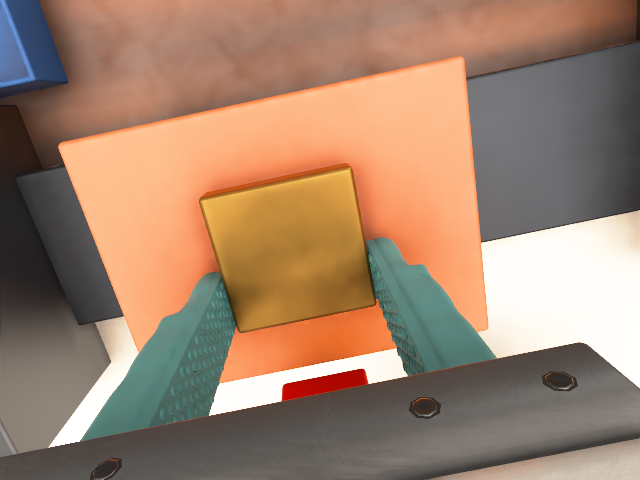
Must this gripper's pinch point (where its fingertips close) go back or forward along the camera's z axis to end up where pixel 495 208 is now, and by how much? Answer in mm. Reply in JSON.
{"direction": "forward", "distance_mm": 77}

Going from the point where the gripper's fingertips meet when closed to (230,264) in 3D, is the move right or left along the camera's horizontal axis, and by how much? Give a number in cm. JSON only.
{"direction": "left", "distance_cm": 2.7}

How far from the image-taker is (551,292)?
0.300 meters

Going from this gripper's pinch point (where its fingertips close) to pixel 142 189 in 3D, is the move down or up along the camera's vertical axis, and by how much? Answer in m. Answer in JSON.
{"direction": "up", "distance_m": 0.038}

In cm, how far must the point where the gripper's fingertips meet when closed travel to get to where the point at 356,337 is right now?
3.8

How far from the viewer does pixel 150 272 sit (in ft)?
0.593

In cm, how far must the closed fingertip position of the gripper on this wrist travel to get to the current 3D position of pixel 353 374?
5.1

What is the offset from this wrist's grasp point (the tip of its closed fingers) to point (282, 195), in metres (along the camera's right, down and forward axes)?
(-0.006, -0.034, -0.024)

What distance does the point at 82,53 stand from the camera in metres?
0.254

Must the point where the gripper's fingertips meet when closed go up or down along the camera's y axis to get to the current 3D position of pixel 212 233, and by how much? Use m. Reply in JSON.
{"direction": "up", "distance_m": 0.020}

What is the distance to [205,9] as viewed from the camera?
249 mm

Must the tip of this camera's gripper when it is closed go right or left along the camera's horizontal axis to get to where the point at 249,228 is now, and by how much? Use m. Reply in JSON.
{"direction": "left", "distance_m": 0.019}

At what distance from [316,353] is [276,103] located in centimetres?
11.1

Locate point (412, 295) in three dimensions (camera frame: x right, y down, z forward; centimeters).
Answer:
(2.7, 1.6, 12.2)

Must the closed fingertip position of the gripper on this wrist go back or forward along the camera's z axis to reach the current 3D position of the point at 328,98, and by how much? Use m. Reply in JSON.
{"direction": "back", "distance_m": 0.022}

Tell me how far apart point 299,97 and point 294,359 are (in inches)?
4.53

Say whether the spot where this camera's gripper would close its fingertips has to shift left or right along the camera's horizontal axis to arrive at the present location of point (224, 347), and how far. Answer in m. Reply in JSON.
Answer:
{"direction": "left", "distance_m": 0.027}

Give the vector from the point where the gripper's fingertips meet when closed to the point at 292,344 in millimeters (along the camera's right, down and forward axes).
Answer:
(-4, 30, 10)

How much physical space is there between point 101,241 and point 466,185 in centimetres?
15.2

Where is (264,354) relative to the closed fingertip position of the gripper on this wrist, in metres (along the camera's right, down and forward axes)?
(-0.017, 0.035, 0.011)
